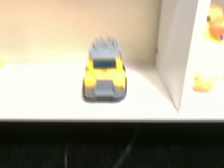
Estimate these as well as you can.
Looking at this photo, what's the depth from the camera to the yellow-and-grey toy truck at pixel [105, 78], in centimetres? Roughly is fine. about 31 centimetres
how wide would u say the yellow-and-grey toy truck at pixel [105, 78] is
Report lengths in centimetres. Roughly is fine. about 6 centimetres
